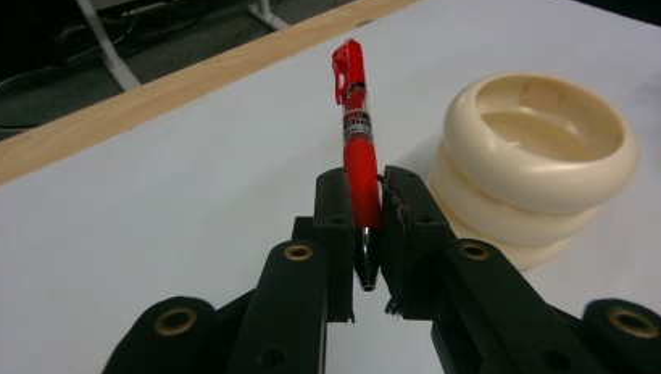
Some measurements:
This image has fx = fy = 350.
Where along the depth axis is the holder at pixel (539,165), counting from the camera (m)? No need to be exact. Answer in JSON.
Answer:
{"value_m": 0.17}
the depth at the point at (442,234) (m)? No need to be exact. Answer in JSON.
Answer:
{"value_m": 0.08}
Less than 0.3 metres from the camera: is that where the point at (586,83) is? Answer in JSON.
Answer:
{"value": false}
